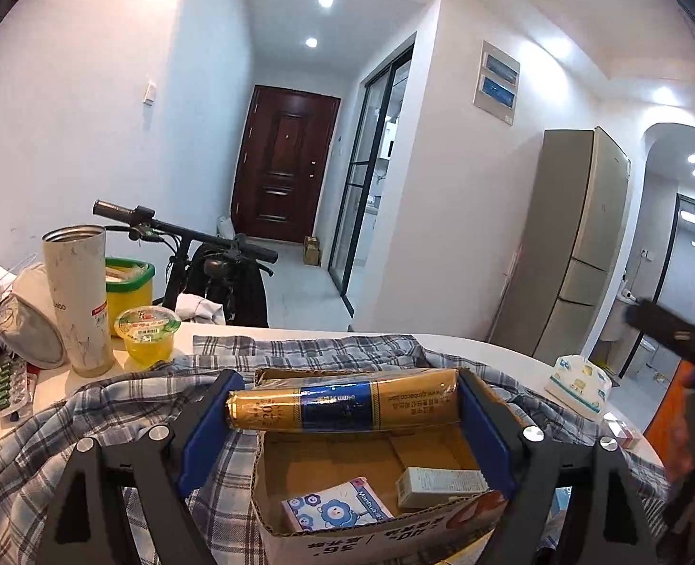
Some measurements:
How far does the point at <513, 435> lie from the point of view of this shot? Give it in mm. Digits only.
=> 66
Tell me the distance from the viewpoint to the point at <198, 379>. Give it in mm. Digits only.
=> 267
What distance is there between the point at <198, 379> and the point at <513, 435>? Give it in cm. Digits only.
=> 29.3
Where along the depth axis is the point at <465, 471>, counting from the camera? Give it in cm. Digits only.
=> 20.8
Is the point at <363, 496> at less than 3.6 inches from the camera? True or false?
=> False
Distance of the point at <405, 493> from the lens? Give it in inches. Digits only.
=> 7.5
